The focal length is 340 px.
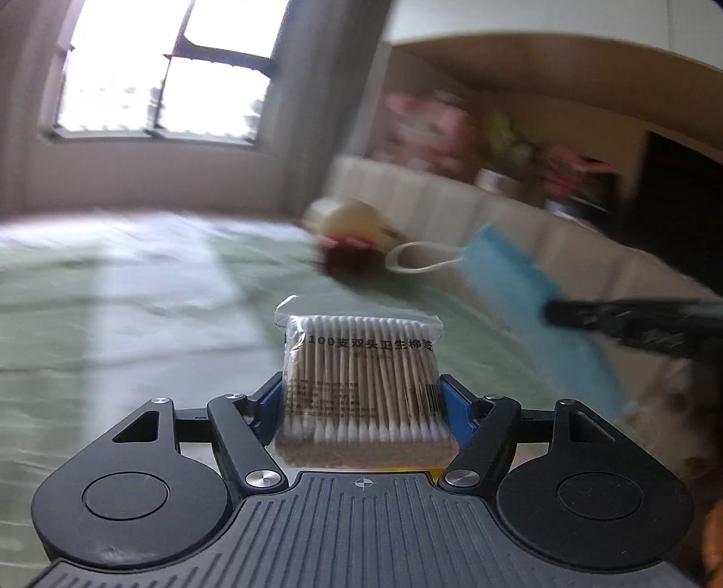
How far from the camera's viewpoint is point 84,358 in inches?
14.37

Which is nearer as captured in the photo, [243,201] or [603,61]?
[603,61]

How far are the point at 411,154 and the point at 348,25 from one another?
3.939ft

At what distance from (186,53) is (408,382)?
2179mm

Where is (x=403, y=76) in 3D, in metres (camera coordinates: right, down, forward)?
(0.174, -0.954, 1.232)

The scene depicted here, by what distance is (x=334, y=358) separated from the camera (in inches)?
5.30

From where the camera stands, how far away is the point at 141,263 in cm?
67.9

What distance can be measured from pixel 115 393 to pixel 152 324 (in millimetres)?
176

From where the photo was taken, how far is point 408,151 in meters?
1.311

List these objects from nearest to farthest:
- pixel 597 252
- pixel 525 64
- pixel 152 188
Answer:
1. pixel 597 252
2. pixel 525 64
3. pixel 152 188

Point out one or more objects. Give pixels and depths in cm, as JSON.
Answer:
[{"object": "cotton swab packet", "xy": [362, 380], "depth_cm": 12.9}]

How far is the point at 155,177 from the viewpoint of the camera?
1575 mm

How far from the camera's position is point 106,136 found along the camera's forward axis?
1.299m

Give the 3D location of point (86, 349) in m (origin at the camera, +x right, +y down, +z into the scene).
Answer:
(-0.418, 0.080, 0.380)

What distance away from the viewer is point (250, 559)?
0.126 feet

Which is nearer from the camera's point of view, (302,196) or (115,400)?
(115,400)

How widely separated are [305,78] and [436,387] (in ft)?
7.240

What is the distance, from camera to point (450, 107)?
1171 millimetres
